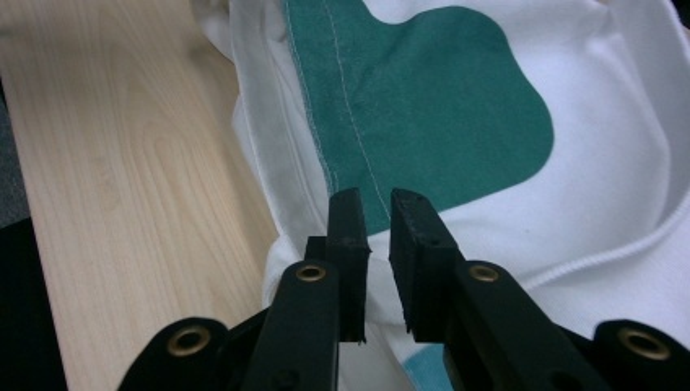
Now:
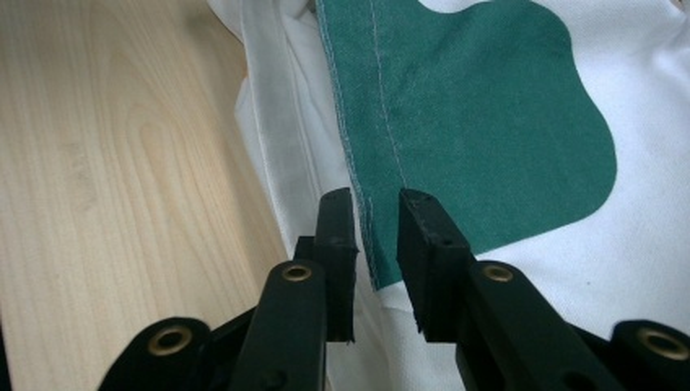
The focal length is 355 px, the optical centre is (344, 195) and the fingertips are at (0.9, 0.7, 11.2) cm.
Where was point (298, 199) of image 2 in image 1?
[286, 187]
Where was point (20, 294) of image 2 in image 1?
[63, 277]
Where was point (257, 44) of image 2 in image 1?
[247, 64]
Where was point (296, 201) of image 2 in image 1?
[284, 188]
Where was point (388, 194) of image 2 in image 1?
[352, 170]
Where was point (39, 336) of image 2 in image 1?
[80, 310]
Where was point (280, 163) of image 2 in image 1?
[269, 158]
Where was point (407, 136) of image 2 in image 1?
[368, 124]
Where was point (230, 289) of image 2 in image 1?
[233, 267]
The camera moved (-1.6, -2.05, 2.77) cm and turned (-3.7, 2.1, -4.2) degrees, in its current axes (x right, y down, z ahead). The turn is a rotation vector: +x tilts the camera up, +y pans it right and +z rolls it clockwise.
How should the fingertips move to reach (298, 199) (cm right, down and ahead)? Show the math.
Match in image 1: (286, 187)
Lens distortion: small
With the camera's turn undone = (286, 187) rotated by (3.7, -2.1, 4.2) degrees = (274, 159)
Parallax in y = 159 - 199 = -40 px
Pixels from centre = 159 - 195 = -36 px
Depth = (focal length × move down - pixels from centre × move ahead) / parallax = (355 × (-2.05) - (-36) × 2.77) / (-40) = (-727.75 - (-99.72)) / (-40) = -628.03 / (-40) = 15.7 cm
Right of the camera = (x - centre x) × depth / focal length = (298 - 344) × 15.7 / 355 = -2.0 cm
Down from the camera = (y - centre y) × depth / focal length = (199 - 195) × 15.7 / 355 = 0.2 cm
From the fingertips = (right, down, depth) - fingertips = (-2.0, 0.2, 15.7) - (0.9, 0.7, 11.2) = (-2.9, -0.5, 4.5) cm
If I closed now, would that point be between the fingertips? no
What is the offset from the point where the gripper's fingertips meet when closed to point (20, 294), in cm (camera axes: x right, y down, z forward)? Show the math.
Match in image 1: (63, 277)
Lens distortion: small
With the camera's turn undone = (63, 277) rotated by (3.7, -2.1, 4.2) degrees = (40, 234)
Parallax in y = 234 - 294 = -60 px
Pixels from centre = 234 - 195 = 39 px
Depth = (focal length × move down - pixels from centre × move ahead) / parallax = (355 × (-2.05) - 39 × 2.77) / (-60) = (-727.75 - 108.03) / (-60) = -835.78 / (-60) = 13.9 cm
Right of the camera = (x - centre x) × depth / focal length = (20 - 344) × 13.9 / 355 = -12.7 cm
Down from the camera = (y - centre y) × depth / focal length = (294 - 195) × 13.9 / 355 = 3.9 cm
From the fingertips = (right, down, depth) - fingertips = (-12.7, 3.9, 13.9) - (0.9, 0.7, 11.2) = (-13.6, 3.2, 2.7) cm
If I closed now, would that point be between the fingertips? no
